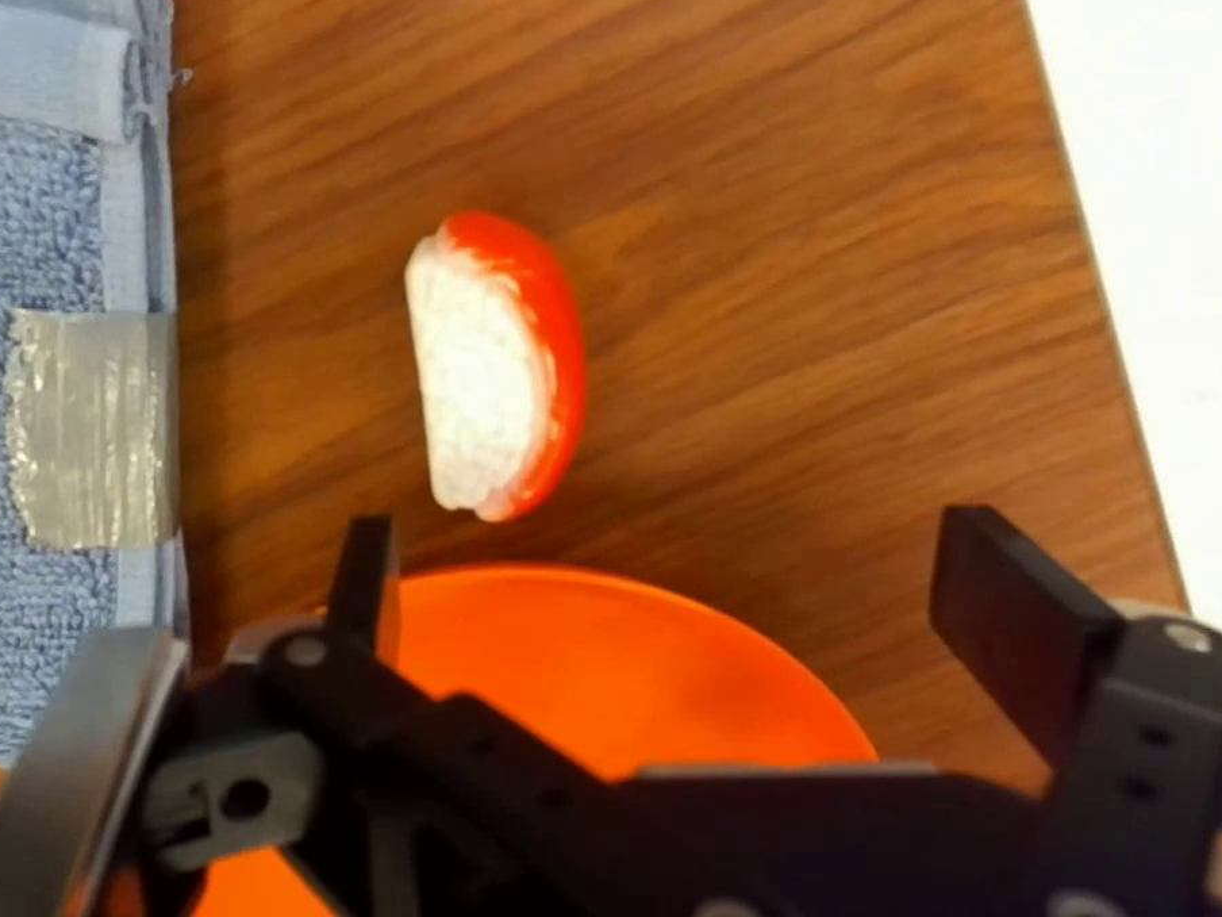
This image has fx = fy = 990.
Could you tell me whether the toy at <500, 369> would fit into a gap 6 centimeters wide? Yes.
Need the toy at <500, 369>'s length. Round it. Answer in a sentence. At its longest, the toy at <500, 369> measures roughly 6 centimeters.
